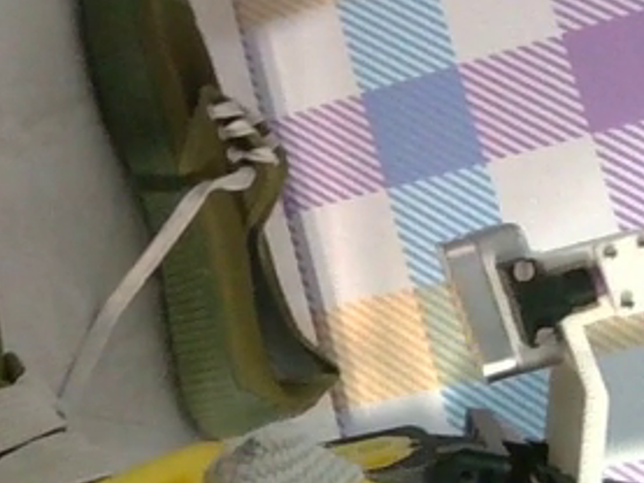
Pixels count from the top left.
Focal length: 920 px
Find out if the spot at x=308, y=82 is farther than 100cm from the camera
(Y/N)
N
Does the spot at x=273, y=289 or the spot at x=617, y=405 sit farther from the camera? Answer in a sentence.
The spot at x=617, y=405 sits farther back.
When you look at this photo, can you tell me which of the two, the spot at x=208, y=440 or the spot at x=356, y=82, is positioned farther away from the camera that took it? Answer in a sentence.
The spot at x=356, y=82 is more distant.
The spot at x=291, y=142: less than 100cm from camera? (Y/N)
Y
